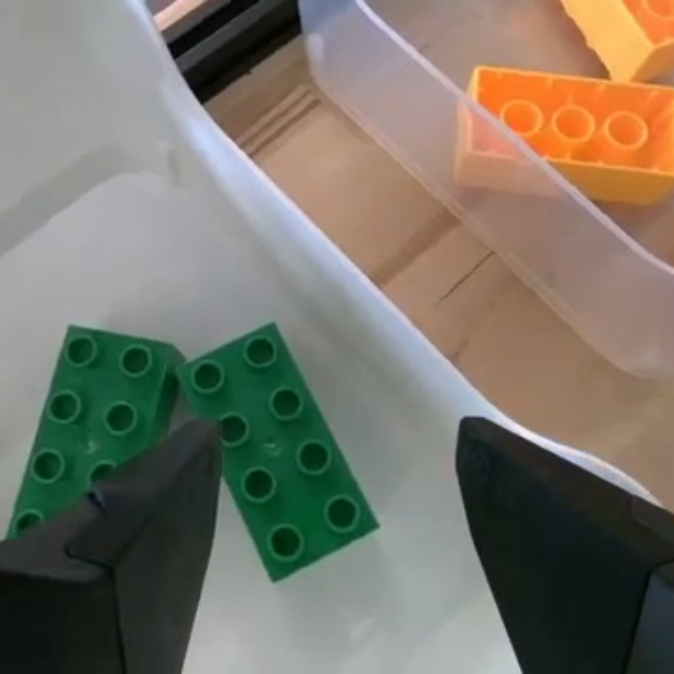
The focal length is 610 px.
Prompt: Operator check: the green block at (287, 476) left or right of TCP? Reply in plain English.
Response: Left, that's it.

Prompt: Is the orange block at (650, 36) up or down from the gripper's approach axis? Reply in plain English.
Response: It's up in the gripper's frame.

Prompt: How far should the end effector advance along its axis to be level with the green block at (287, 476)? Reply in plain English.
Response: Approximately 45 mm.

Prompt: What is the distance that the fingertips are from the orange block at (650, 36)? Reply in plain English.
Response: I estimate 182 mm.

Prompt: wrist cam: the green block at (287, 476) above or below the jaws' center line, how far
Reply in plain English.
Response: 35 mm down in the wrist view.

